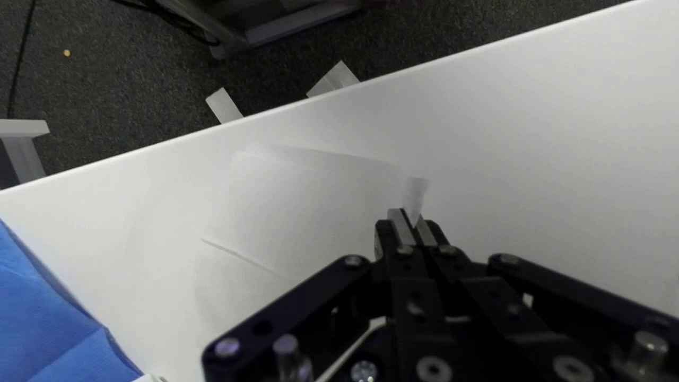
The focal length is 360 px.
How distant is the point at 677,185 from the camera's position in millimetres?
286

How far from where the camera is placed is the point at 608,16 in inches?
10.75

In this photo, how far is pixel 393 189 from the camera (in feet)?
1.01

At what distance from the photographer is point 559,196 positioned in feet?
0.97

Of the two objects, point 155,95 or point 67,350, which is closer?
point 67,350

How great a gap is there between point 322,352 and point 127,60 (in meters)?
1.38

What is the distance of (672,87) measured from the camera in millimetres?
277

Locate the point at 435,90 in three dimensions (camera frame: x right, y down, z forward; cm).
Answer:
(8.2, -8.0, 29.1)

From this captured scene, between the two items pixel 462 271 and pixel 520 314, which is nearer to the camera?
pixel 520 314

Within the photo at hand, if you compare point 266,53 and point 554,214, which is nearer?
point 554,214

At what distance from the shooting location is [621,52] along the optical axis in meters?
0.28

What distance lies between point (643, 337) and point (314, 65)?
1.17 m

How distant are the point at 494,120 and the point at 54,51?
1472 mm

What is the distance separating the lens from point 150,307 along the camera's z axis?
0.34 metres

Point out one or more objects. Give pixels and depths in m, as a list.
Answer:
- white counter [530, 148]: 0.292 m
- blue cloth [48, 318]: 0.342 m
- pale napkin [297, 207]: 0.317 m

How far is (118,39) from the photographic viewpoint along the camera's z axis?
1195 mm

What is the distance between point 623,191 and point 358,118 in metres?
0.22

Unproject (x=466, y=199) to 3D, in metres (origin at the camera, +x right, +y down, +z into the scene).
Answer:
(0.110, 0.008, 0.303)
